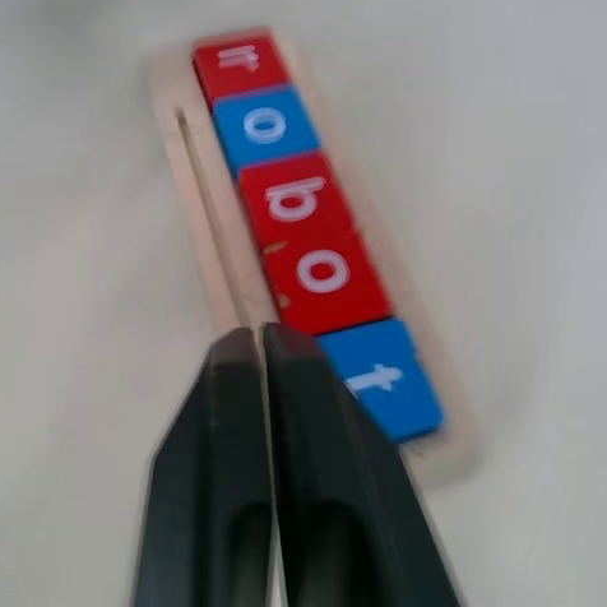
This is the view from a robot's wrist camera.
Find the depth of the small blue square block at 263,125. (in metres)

It's 0.158 m away.

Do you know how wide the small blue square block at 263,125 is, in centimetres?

Roughly 2.9 cm.

